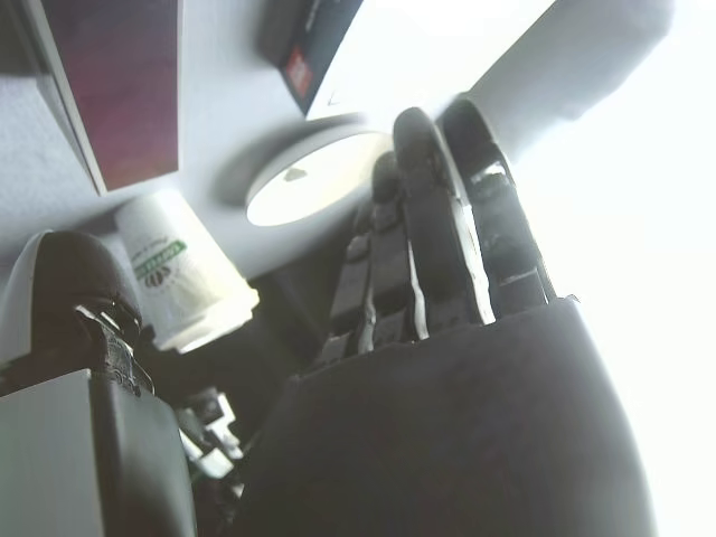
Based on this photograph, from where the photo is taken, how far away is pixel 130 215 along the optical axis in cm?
31.0

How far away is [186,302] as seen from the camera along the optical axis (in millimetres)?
297

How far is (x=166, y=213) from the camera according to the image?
1.035ft

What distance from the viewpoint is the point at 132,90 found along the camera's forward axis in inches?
4.71

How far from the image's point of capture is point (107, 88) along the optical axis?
11.4cm

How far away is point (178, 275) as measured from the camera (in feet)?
0.983

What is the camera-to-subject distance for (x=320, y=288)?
98.4 cm
